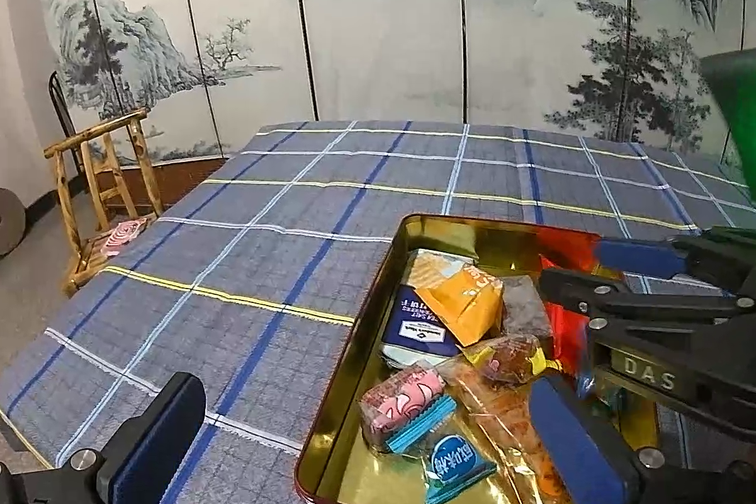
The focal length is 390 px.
Compute the depth of the orange packet in camera coordinates. Use m. Number only.

0.240

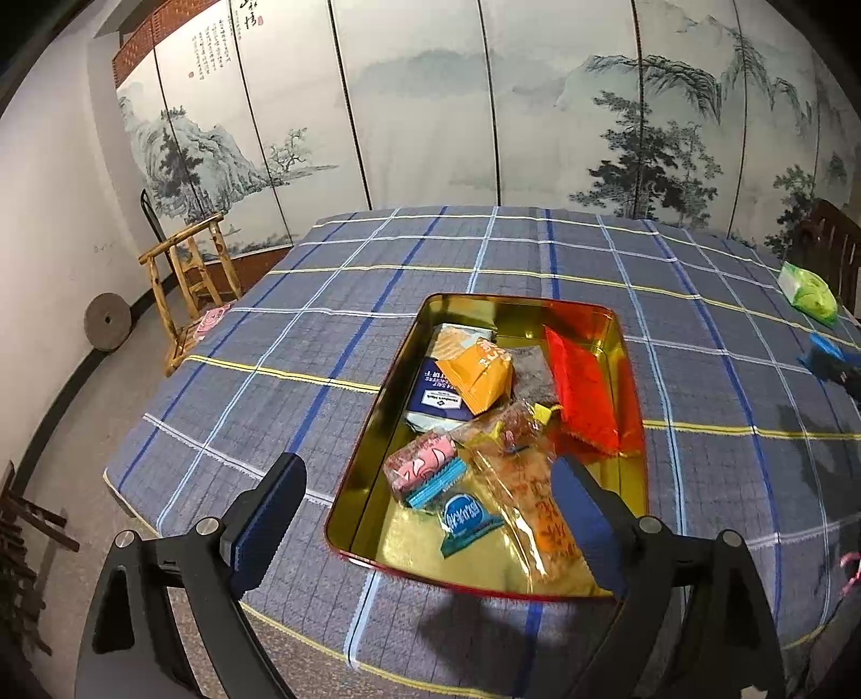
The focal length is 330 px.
Compute the depth of the orange packet at (x=479, y=372) in camera coordinates. Use m. Number only.

0.235

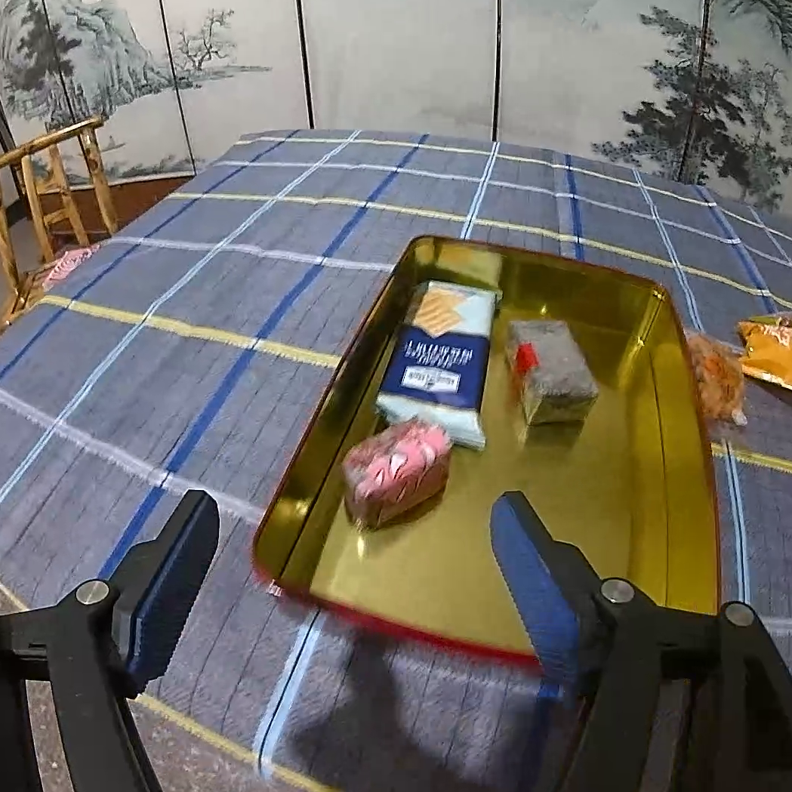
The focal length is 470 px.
Compute the depth of the pink snack in camera coordinates. Use m. Number only.

0.190

